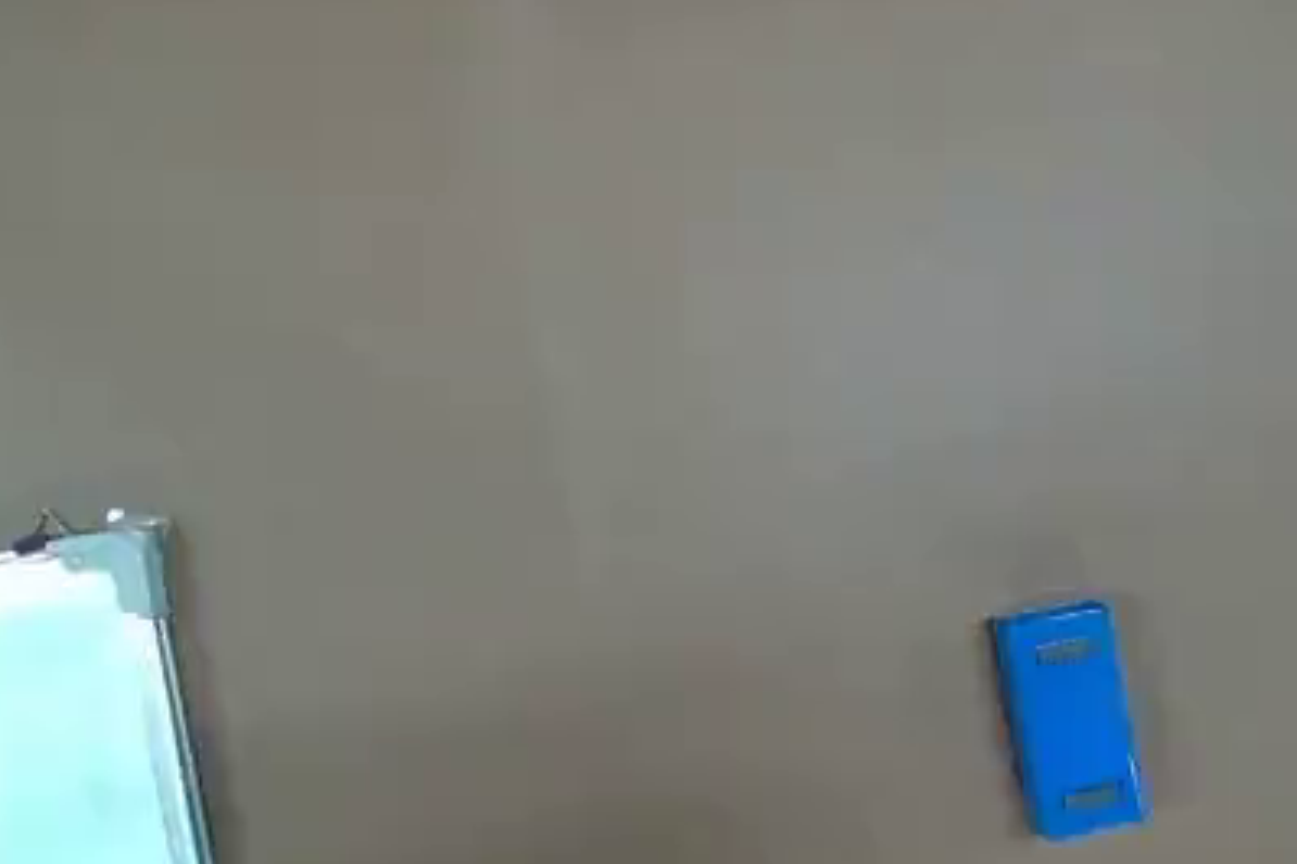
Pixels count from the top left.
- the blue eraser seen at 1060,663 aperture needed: 6 cm
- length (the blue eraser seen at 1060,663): 11 cm
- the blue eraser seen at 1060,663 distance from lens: 60 cm
